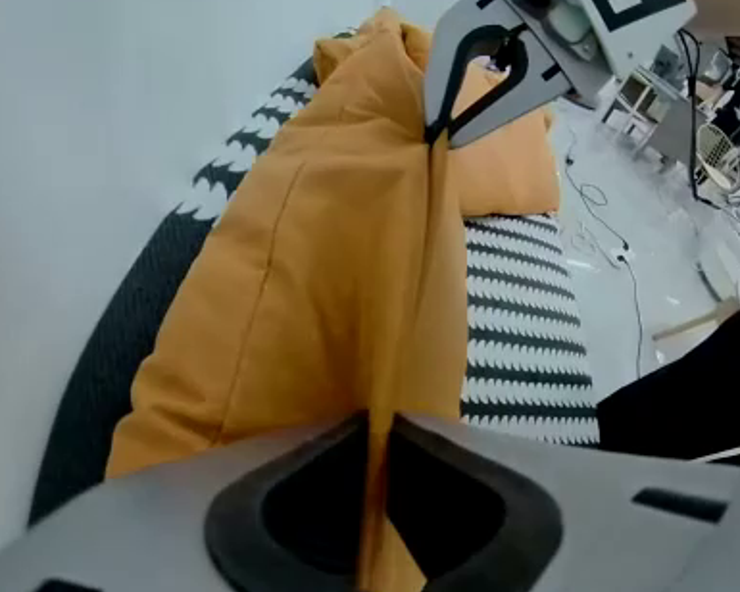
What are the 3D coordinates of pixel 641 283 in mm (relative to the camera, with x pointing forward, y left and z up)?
(1233, -1474, 42)

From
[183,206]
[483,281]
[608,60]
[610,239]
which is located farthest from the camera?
[610,239]

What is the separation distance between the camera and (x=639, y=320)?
1.114 meters

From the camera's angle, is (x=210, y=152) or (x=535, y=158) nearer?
(x=210, y=152)

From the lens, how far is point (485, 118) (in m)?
0.171

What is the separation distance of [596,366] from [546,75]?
1.237 metres

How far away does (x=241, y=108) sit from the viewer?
29.7 cm

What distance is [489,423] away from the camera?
0.457m

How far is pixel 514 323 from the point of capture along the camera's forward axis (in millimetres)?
557

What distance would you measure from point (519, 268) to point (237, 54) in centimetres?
65.8

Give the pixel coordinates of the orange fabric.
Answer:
(298, 248)

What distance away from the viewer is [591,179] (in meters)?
1.646

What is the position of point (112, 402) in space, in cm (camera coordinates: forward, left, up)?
(15.7, 17.8, -7.7)

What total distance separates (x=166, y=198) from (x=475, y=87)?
2.041ft

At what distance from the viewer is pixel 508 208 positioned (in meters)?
0.621

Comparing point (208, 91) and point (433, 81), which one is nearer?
point (433, 81)

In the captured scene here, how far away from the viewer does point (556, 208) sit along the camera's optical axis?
733 mm

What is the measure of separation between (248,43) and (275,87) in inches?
3.90
